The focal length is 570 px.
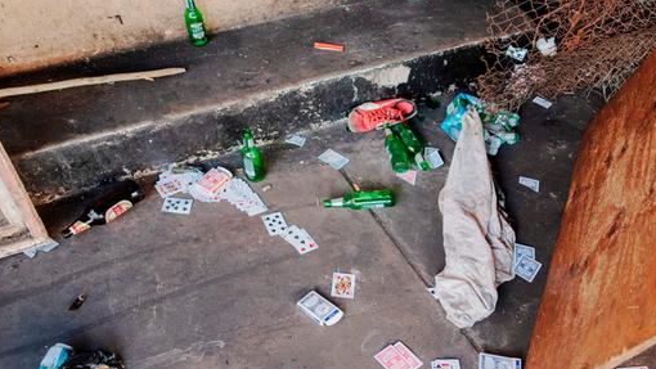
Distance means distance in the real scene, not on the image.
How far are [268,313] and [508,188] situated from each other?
174cm

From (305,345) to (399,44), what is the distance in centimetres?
228

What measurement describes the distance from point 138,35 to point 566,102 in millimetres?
3156

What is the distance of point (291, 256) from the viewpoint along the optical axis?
3289 millimetres

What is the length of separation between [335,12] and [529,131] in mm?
1717

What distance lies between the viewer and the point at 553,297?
8.83ft

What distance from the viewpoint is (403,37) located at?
4165 mm

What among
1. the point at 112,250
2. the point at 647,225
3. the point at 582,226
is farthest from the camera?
the point at 112,250

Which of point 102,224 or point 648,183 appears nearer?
point 648,183

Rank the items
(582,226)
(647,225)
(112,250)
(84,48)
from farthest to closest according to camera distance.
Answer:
(84,48) → (112,250) → (582,226) → (647,225)

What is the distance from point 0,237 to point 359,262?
1.98 m

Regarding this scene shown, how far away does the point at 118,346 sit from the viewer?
2.90 m

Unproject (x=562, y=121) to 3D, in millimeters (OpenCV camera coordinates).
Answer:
(1723, -463, 4130)

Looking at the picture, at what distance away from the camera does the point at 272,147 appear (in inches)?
158

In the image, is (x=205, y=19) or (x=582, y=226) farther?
(x=205, y=19)

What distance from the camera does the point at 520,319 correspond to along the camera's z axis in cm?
296

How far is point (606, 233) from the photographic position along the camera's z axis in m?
2.46

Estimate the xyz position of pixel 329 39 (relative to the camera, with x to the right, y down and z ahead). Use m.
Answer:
(0.02, -1.05, 4.17)

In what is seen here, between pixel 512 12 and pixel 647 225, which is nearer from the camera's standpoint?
pixel 647 225

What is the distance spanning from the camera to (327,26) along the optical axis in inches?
169

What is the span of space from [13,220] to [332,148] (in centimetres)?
195

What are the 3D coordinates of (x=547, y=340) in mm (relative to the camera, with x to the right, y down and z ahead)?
(991, 703, 2508)

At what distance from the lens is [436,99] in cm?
432
